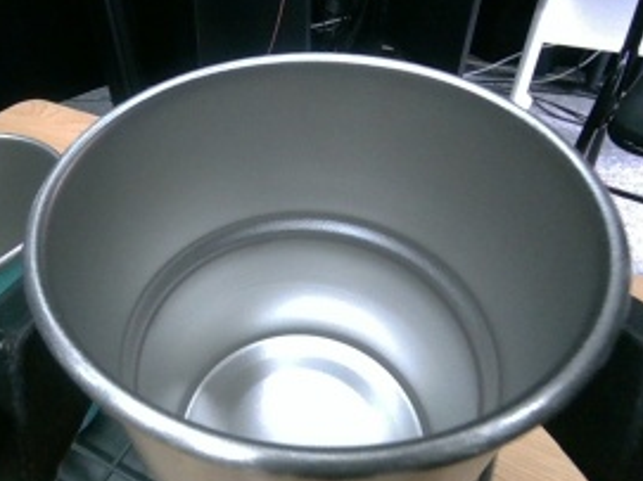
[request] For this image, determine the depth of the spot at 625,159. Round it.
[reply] 162 cm or so.
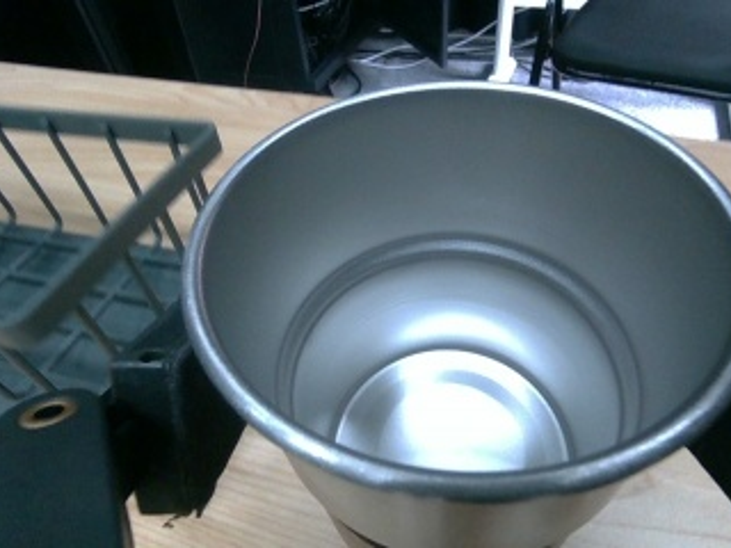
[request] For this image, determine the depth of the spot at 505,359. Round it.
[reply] 12 cm or so.
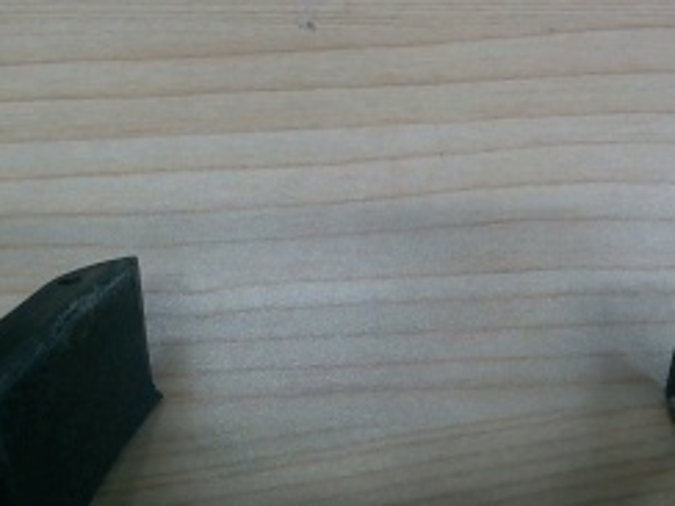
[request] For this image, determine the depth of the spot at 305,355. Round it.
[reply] 11 cm or so.
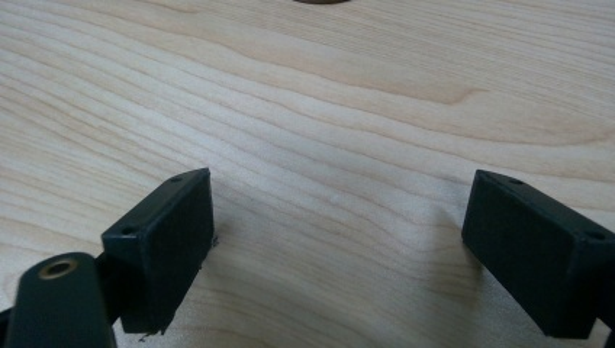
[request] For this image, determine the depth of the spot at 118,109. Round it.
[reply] 13 cm or so.
